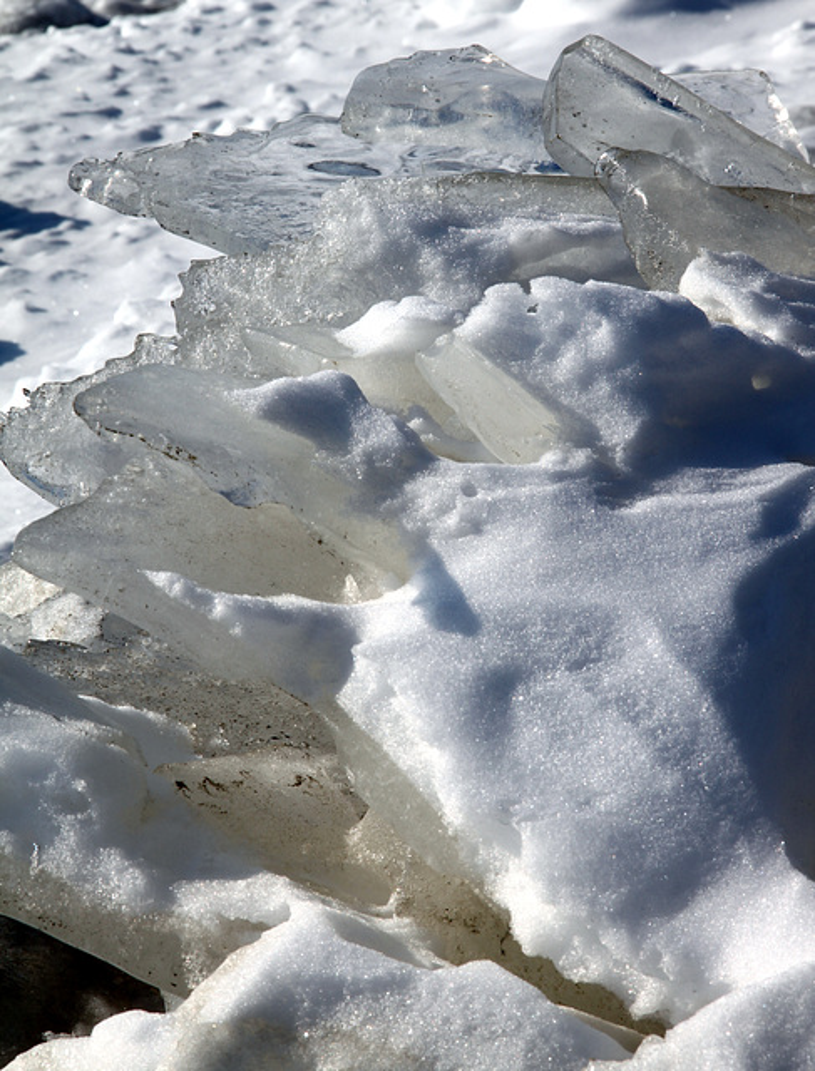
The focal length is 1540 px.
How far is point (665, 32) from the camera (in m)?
1.651
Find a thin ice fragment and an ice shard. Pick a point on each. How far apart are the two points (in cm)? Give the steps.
Thin ice fragment: pixel (449, 102), depth ≈ 141.1 cm
Ice shard: pixel (233, 183), depth ≈ 133.2 cm
Offset in the image plane ≈ 21.0 cm
Depth offset = 141.1 - 133.2 = 7.9 cm
Total distance = √(offset in the image plane² + depth offset²) = √(21.0² + 7.9²) = 22.4 cm
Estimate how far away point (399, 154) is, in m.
1.422
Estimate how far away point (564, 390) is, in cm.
93.0
